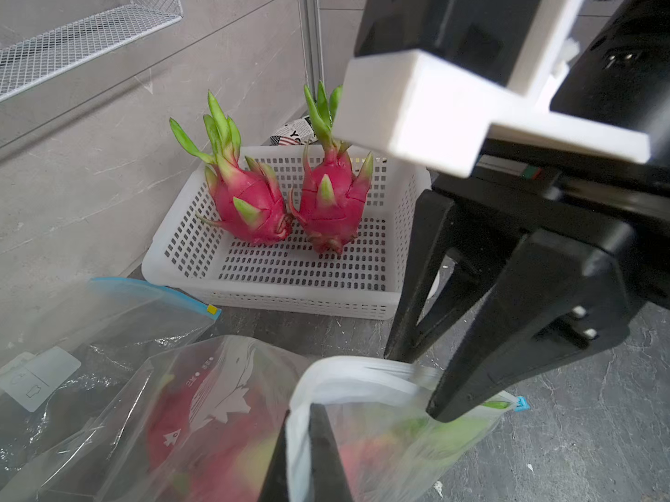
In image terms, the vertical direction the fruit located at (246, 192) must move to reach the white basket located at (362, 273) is down.
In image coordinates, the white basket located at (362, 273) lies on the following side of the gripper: right.
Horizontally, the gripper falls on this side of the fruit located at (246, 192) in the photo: right
